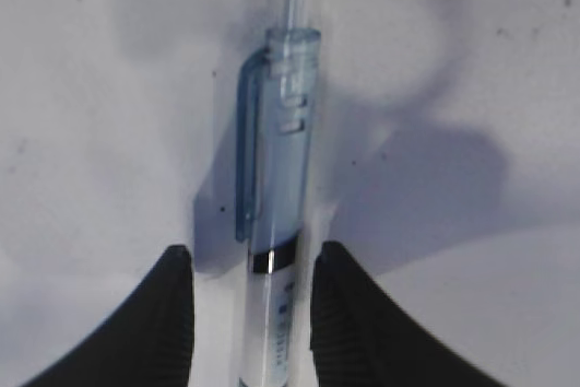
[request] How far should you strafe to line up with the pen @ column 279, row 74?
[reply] Right by 6 millimetres.
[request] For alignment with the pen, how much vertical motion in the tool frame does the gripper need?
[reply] Up by 43 millimetres.
